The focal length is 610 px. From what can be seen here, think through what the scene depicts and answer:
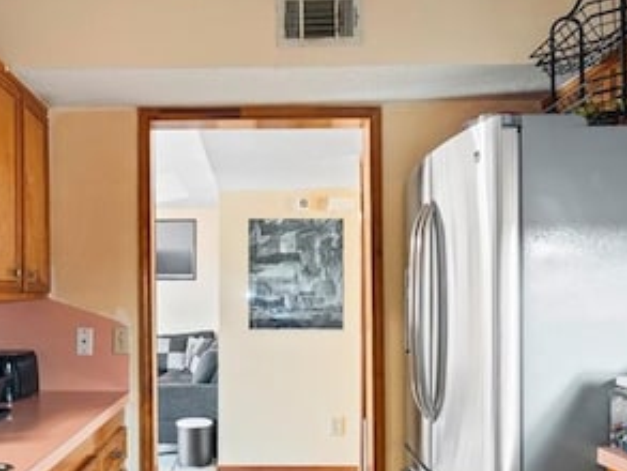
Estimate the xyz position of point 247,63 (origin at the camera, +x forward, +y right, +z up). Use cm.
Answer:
(225, -25, 61)

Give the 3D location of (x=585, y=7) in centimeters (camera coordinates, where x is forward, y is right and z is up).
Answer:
(229, 91, 76)

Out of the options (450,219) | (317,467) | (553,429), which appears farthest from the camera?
(317,467)

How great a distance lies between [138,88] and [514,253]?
1542 mm

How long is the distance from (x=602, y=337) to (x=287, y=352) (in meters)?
3.05

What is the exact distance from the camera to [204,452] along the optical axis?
178 inches

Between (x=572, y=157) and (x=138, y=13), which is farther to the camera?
(x=138, y=13)

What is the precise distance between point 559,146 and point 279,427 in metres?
3.32

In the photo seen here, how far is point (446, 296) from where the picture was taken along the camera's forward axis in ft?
6.38

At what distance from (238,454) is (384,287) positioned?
8.05ft

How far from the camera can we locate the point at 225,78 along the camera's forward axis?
2.34 m

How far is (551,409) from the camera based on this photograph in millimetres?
1668

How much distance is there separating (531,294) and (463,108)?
1.21m

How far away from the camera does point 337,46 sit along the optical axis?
2273mm

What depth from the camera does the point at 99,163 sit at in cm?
256

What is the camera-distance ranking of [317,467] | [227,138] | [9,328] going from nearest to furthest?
[9,328]
[227,138]
[317,467]

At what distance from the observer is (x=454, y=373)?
6.15ft

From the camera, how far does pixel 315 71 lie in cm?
229

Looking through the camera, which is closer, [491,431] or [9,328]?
[491,431]

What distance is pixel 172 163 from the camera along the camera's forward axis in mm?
4566

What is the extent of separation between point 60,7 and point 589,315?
2.03 m

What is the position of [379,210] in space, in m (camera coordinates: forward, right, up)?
(2.61, 0.26, 0.09)
